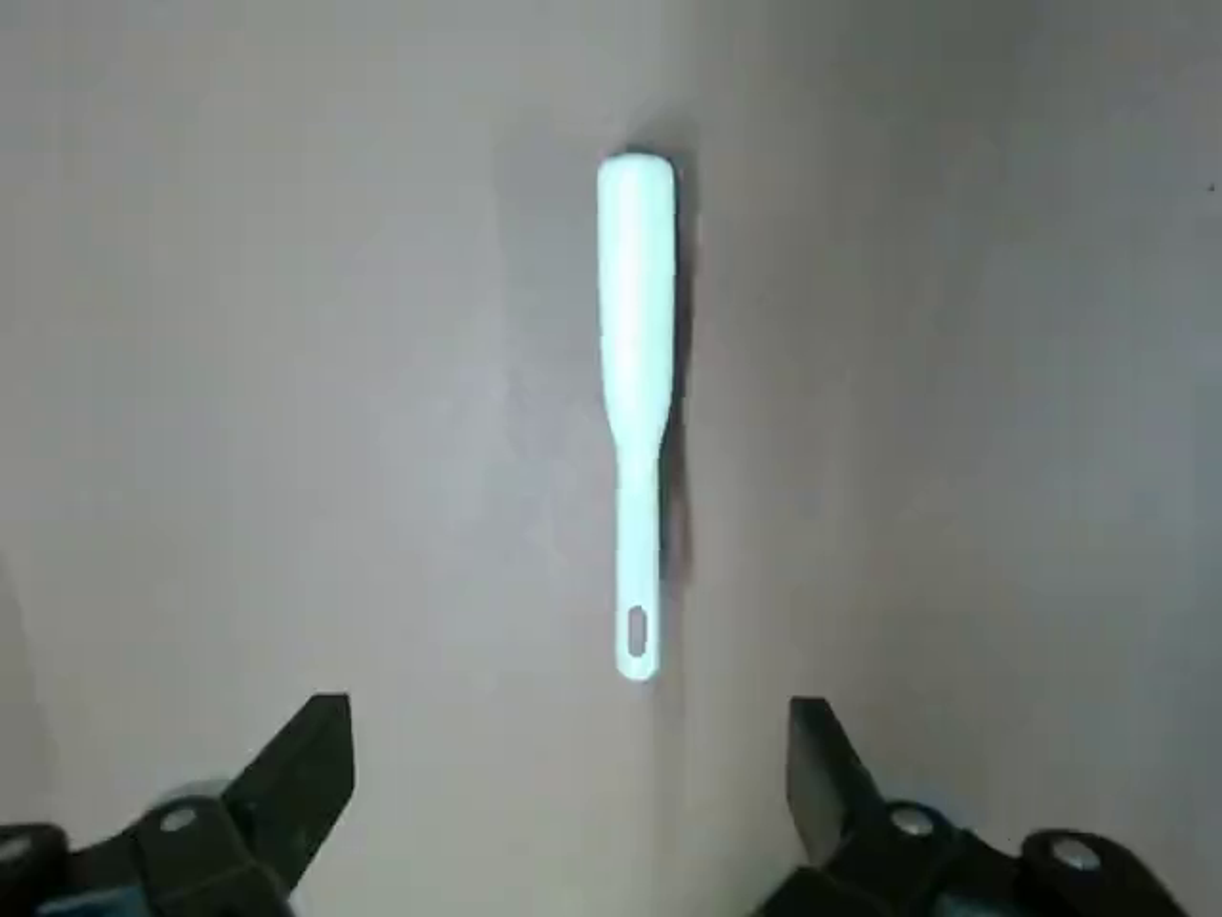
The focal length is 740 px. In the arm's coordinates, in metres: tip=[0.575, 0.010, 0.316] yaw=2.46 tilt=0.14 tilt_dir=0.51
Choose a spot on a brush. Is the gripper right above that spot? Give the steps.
Brush: pixel (634, 411)
Spot straight below the gripper: (631, 442)
Gap right in the image ≈ 0.002 m
Gap up in the image ≈ 0.017 m
Image right, in the arm's axes = (cos(yaw), sin(yaw)) = (cos(2.46), sin(2.46)) = (-0.777, 0.630)
Image up, in the arm's axes = (-sin(yaw), cos(yaw)) = (-0.630, -0.777)
Move = gap right * image right + gap up * image up = 0.002 * (-0.777, 0.630) + 0.017 * (-0.630, -0.777) = (-0.012, -0.012) m
New position = tip + move = (0.575, 0.010) + (-0.012, -0.012) = (0.563, -0.002) m
Length of the move = sqrt((-0.012)^2 + (-0.012)^2) = 0.017 m
Lined up (within 0.02 m)? 0.017 < 0.02, so yes
